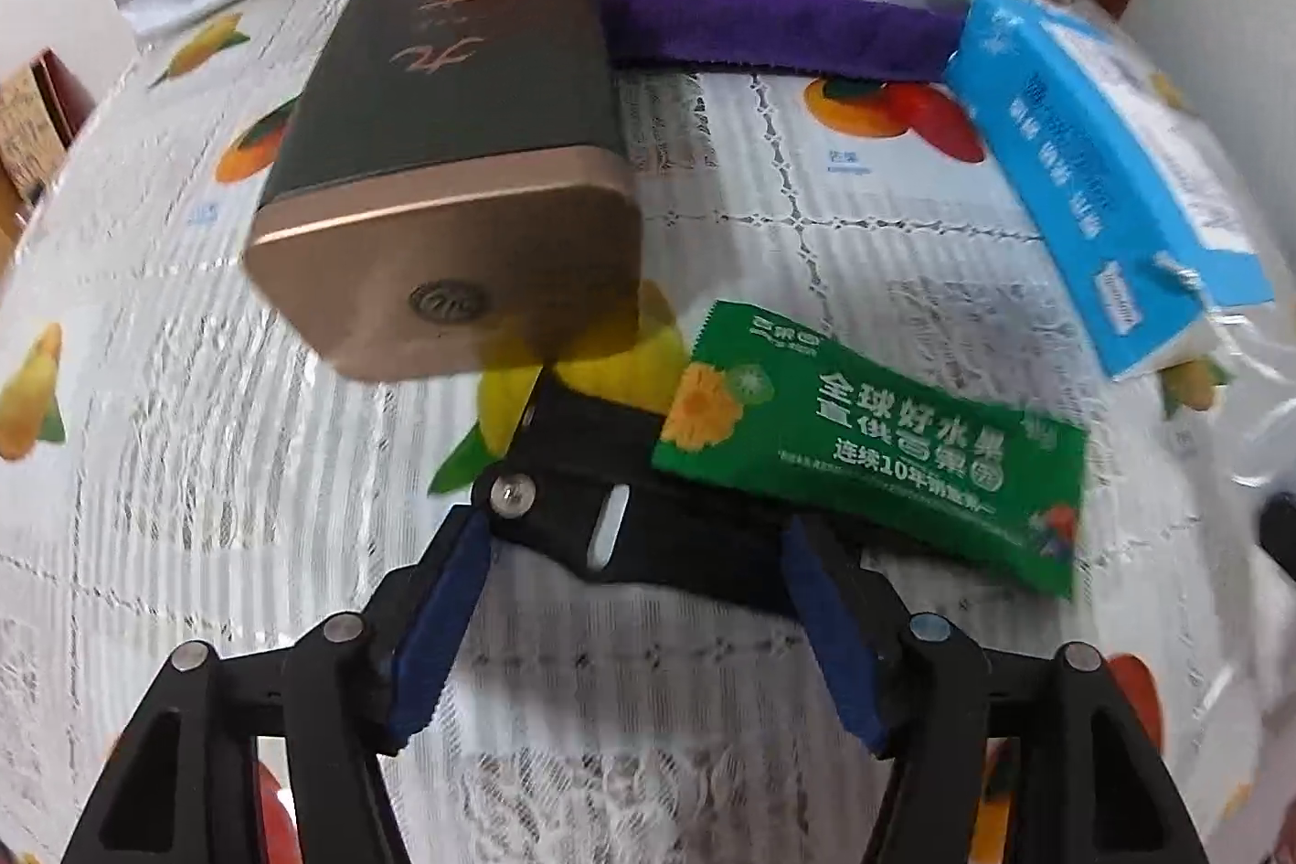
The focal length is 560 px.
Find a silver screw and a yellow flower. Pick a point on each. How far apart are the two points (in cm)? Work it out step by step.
Silver screw: pixel (510, 498), depth ≈ 12.4 cm
Yellow flower: pixel (703, 416), depth ≈ 12.4 cm
Gap across the image ≈ 4.8 cm
Depth gap = 12.4 - 12.4 = 0.0 cm
Straight-line distance = sqrt(gap across the image^2 + depth gap^2) = sqrt(4.8^2 + 0.0^2) = 4.8 cm
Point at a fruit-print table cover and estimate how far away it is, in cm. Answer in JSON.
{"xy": [160, 470], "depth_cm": 12.2}
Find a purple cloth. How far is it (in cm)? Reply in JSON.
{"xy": [774, 7], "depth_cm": 16.9}
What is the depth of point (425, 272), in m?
0.102
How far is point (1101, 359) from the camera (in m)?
0.147
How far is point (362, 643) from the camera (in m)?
0.069
